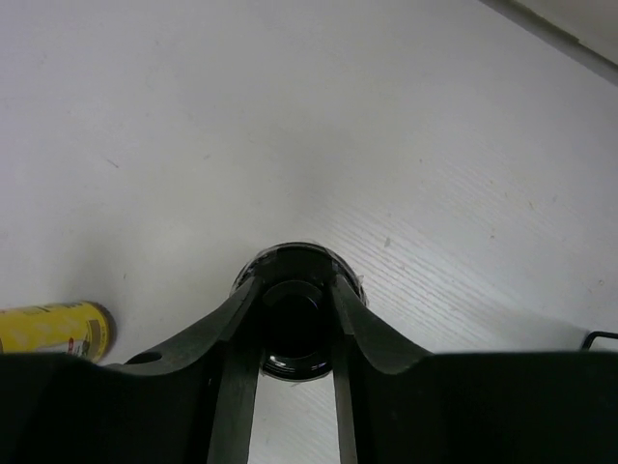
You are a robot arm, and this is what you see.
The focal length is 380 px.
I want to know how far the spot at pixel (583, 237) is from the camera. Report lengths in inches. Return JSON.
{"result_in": 11.3}

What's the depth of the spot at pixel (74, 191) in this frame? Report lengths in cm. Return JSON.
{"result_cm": 26.8}

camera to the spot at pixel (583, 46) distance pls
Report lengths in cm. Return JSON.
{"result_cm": 31.9}

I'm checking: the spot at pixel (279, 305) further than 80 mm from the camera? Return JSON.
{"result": true}

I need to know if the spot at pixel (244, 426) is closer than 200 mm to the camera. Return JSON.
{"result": true}

